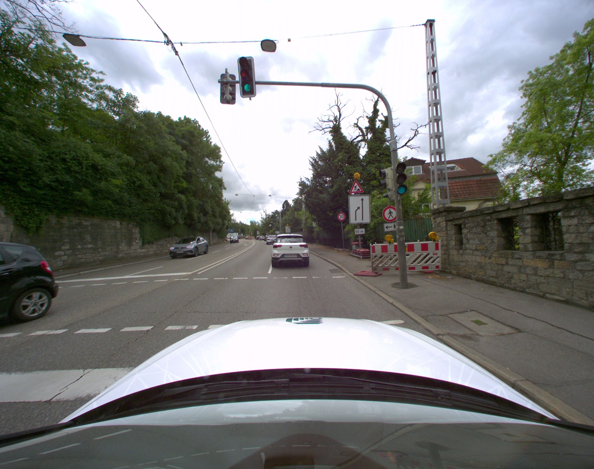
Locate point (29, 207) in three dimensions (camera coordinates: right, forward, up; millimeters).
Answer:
(-11861, 9707, 1094)

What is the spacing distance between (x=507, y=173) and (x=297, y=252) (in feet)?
41.8

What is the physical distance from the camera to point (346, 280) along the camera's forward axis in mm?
7154

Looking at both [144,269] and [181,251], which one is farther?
[181,251]

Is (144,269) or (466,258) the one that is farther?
(144,269)

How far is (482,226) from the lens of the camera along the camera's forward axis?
18.3ft

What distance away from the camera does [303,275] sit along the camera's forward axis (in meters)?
8.06

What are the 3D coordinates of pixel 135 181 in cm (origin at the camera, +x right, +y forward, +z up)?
(-1207, 1614, 369)

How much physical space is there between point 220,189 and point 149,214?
22.8m

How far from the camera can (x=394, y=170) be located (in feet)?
19.5

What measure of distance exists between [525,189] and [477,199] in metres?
11.7

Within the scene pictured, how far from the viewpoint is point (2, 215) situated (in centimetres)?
909

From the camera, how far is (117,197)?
14377 mm

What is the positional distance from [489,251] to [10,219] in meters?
17.2

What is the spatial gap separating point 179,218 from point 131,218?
212 inches

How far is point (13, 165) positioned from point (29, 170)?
2.02 feet

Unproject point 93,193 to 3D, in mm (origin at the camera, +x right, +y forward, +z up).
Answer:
(-12226, 13108, 2304)

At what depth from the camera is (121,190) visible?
14.1m

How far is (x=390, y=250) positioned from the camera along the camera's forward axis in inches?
290

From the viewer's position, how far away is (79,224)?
12497 mm

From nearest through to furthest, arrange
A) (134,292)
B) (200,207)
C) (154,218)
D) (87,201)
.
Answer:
(134,292), (87,201), (154,218), (200,207)

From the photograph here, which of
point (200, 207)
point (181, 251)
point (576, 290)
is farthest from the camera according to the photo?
point (200, 207)
